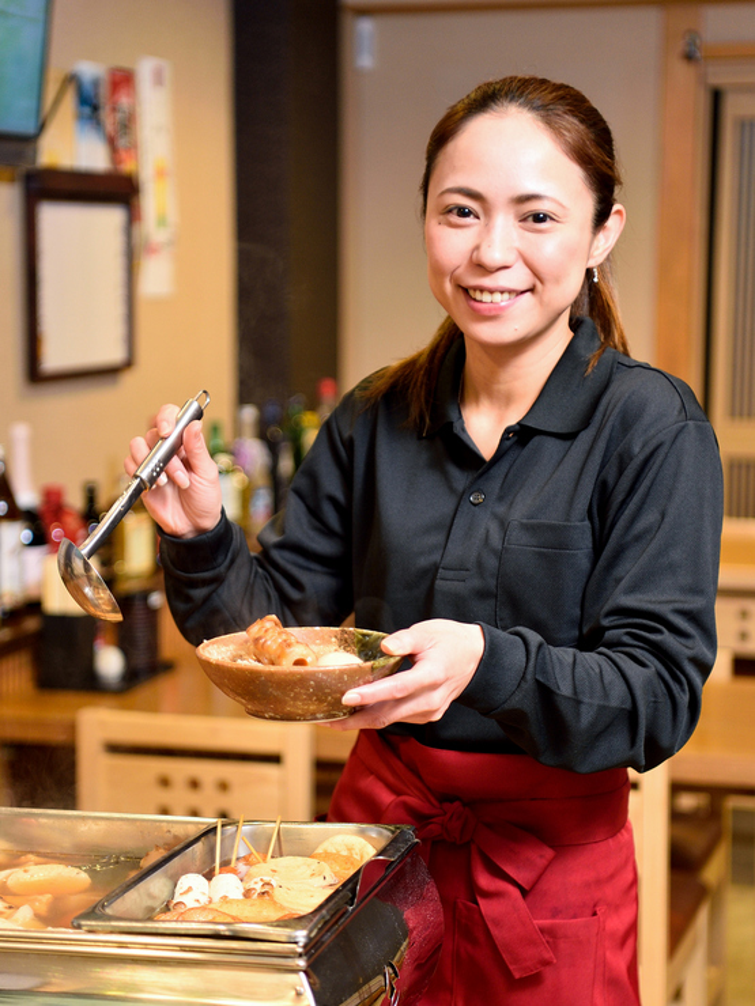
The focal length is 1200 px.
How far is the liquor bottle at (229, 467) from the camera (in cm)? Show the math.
Edges: (216, 421), (243, 525)
Physical span ≈ 27.0 cm
Span in the image = √((243 - 216)² + (525 - 421)²) = 107 px
Depth = focal length × physical span / span in the image = 1200 × 27.0 / 107 = 302.8 cm
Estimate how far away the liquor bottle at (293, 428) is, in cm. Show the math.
Edges: (296, 393), (293, 472)
Physical span ≈ 22.8 cm
Span in the image = √((296 - 293)² + (472 - 393)²) = 79 px
Depth = focal length × physical span / span in the image = 1200 × 22.8 / 79 = 346.3 cm
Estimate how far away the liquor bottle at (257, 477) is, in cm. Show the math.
Edges: (242, 404), (263, 526)
Physical span ≈ 32.4 cm
Span in the image = √((263 - 242)² + (526 - 404)²) = 124 px
Depth = focal length × physical span / span in the image = 1200 × 32.4 / 124 = 313.5 cm
